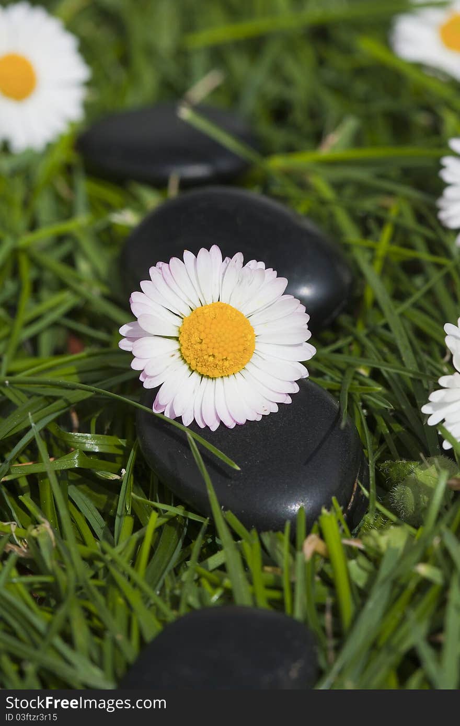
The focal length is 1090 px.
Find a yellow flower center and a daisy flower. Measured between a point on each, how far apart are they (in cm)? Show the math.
Yellow flower center: at (216, 340), depth ≈ 13.0 cm
Daisy flower: at (216, 339), depth ≈ 13.0 cm
Difference across the image ≈ 0.0 cm
Depth difference = 13.0 − 13.0 = 0.0 cm
Total distance = √(difference across the image² + depth difference²) = √(0.0² + 0.0²) = 0.0 cm
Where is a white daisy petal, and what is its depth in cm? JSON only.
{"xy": [205, 274], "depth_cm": 13.3}
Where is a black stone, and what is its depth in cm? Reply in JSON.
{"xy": [249, 239], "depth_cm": 15.0}
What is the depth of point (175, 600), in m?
0.13
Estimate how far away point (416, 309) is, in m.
0.16
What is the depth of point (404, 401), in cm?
14.4
